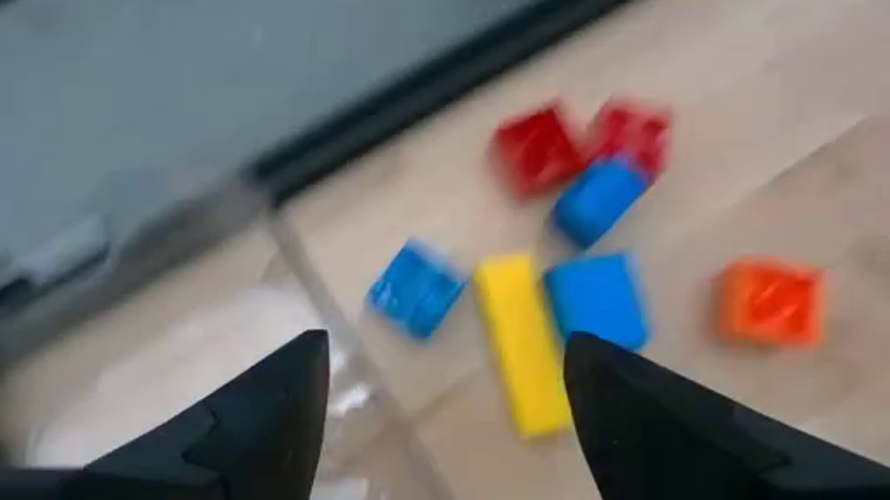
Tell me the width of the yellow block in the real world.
About 26 mm.

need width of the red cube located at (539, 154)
About 33 mm.

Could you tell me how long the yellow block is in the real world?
About 76 mm.

